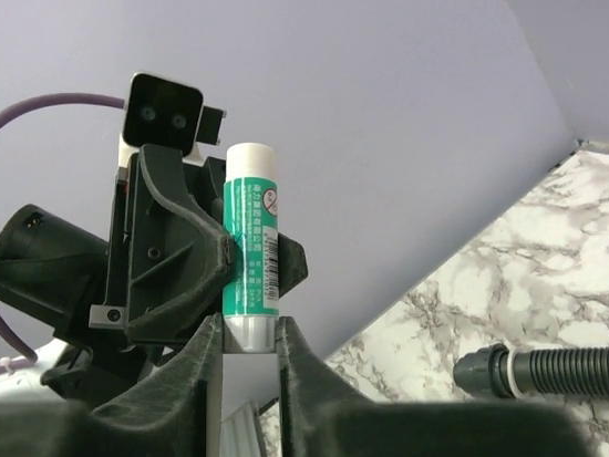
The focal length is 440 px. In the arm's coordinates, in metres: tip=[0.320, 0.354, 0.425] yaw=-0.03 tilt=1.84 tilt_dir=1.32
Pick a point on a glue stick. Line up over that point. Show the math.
Glue stick: at (251, 295)
Where the gripper would land: (256, 325)
Offset right in the image ≈ 0.008 m
Offset up in the image ≈ -0.003 m
Image right, in the arm's axes = (cos(yaw), sin(yaw)) = (cos(-0.03), sin(-0.03)) = (1.000, -0.030)
Image up, in the arm's axes = (-sin(yaw), cos(yaw)) = (0.030, 1.000)
Move = offset right × image right + offset up × image up = 0.008 × (1.000, -0.030) + (-0.003) × (0.030, 1.000) = (0.008, -0.003) m
Goal = tip + move = (0.320, 0.354) + (0.008, -0.003) = (0.328, 0.351) m
Length of the move = √(0.008² + (-0.003)²) = 0.009 m
Lined up to begin with (within 0.02 m)? 0.009 < 0.02, so yes
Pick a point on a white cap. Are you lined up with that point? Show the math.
White cap: at (249, 159)
Where the gripper would land: (256, 325)
Offset right in the image ≈ 0.029 m
Offset up in the image ≈ 0.029 m
Image right, in the arm's axes = (cos(yaw), sin(yaw)) = (cos(-0.03), sin(-0.03)) = (1.000, -0.030)
Image up, in the arm's axes = (-sin(yaw), cos(yaw)) = (0.030, 1.000)
Move = offset right × image right + offset up × image up = 0.029 × (1.000, -0.030) + 0.029 × (0.030, 1.000) = (0.030, 0.028) m
Goal = tip + move = (0.320, 0.354) + (0.030, 0.028) = (0.350, 0.382) m
Length of the move = √(0.030² + 0.028²) = 0.041 m
Lined up (within 0.02 m)? 0.041 ≥ 0.02, so no
